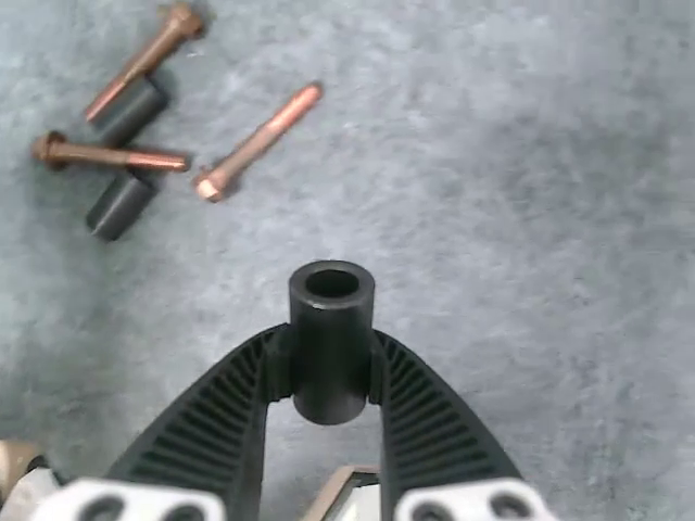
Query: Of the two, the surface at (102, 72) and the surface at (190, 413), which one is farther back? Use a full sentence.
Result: Of the surface at (102, 72) and the surface at (190, 413), the camera is farther from the surface at (102, 72).
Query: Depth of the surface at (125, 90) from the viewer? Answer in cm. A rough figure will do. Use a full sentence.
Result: The estimated depth of the surface at (125, 90) from the camera is 23 cm.
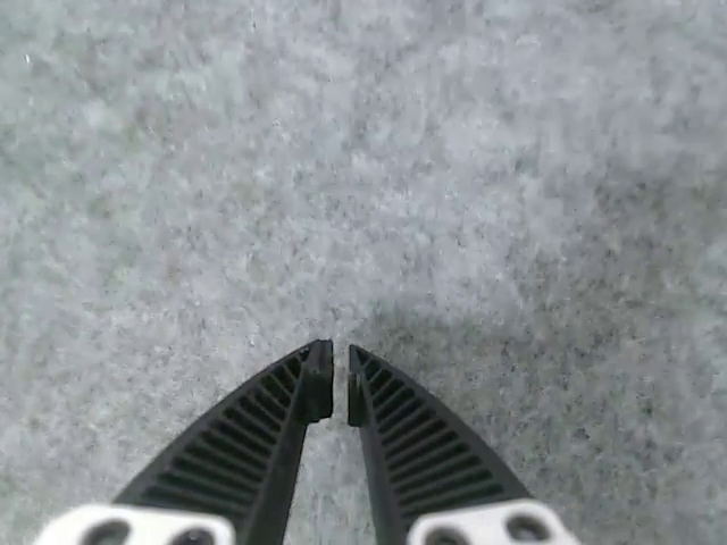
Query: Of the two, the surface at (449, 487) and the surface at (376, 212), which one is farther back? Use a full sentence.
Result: Of the surface at (449, 487) and the surface at (376, 212), the camera is farther from the surface at (376, 212).
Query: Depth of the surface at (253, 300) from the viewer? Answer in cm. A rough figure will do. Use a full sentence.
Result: The estimated depth of the surface at (253, 300) from the camera is 16 cm.
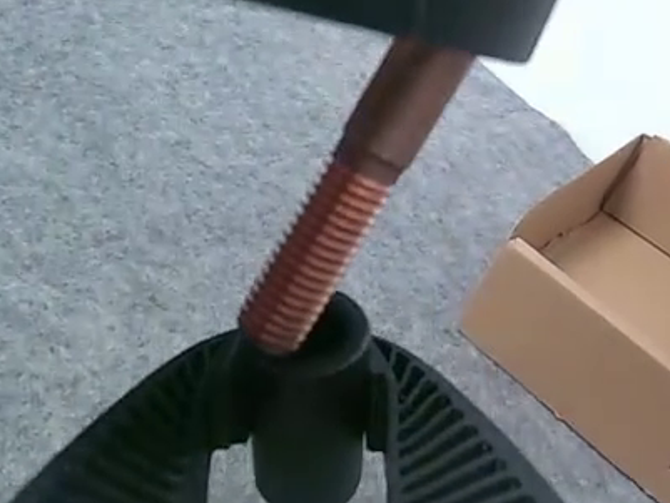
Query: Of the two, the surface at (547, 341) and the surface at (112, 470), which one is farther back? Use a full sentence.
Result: Of the surface at (547, 341) and the surface at (112, 470), the camera is farther from the surface at (547, 341).
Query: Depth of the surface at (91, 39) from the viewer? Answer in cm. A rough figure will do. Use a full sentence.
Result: The estimated depth of the surface at (91, 39) from the camera is 48 cm.
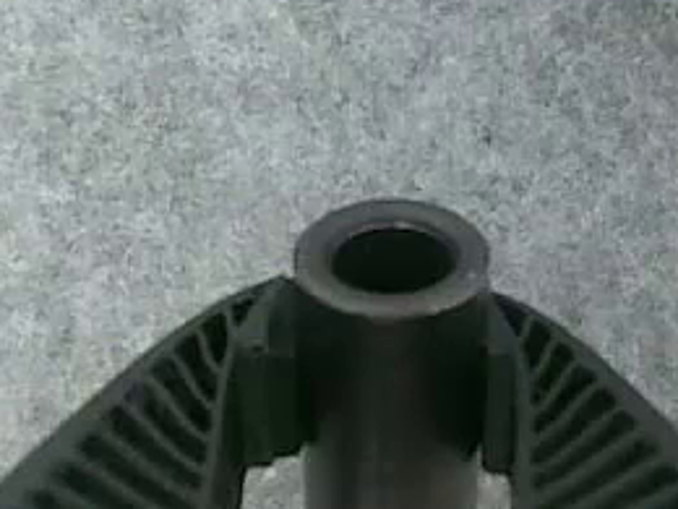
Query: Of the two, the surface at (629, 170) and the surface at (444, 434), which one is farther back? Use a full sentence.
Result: Of the surface at (629, 170) and the surface at (444, 434), the camera is farther from the surface at (629, 170).
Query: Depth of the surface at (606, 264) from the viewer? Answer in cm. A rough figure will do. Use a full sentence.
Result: The estimated depth of the surface at (606, 264) from the camera is 26 cm.
